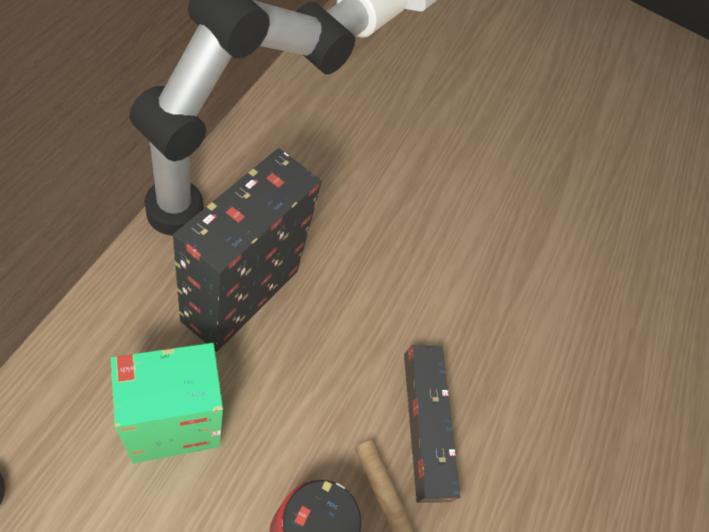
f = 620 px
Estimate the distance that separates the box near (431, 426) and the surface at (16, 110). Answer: That's roughly 171.0cm.
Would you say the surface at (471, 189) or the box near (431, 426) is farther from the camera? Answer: The surface at (471, 189) is further away.
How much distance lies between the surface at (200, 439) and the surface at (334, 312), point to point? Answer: I get 25.2cm.
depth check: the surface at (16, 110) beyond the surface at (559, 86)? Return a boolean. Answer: True
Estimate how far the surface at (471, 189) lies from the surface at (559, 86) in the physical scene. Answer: It comes to 33.8cm.
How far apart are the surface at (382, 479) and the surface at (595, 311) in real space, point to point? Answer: roughly 43.0cm
